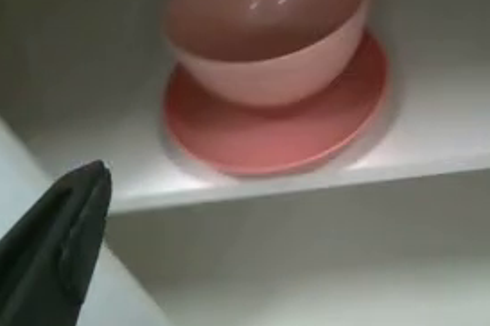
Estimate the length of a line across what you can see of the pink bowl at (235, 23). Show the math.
Real size ≈ 14.0 cm
Edge pixels: (164, 23), (365, 23)
Size in pixels = 365 - 164 = 201 px
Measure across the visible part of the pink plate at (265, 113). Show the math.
Real size ≈ 15.2 cm
Edge pixels: (169, 130), (383, 93)
Size in pixels = sqrt((383 - 169)^2 + (130 - 93)^2) = 217 px
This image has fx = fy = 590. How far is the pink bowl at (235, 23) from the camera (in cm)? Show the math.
Distance = focal length * real size / size in pixels = 590 * 14.0 / 201 = 41.1 cm
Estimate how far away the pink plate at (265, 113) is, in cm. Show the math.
Distance = focal length * real size / size in pixels = 590 * 15.2 / 217 = 41.3 cm
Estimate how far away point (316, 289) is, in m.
0.651
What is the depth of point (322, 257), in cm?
67.3
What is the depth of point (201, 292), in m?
0.671
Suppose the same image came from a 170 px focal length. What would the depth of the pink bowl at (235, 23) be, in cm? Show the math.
Distance = focal length * real size / size in pixels = 170 * 14.0 / 201 = 11.8 cm
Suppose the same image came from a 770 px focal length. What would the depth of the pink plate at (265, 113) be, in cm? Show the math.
Distance = focal length * real size / size in pixels = 770 * 15.2 / 217 = 53.9 cm
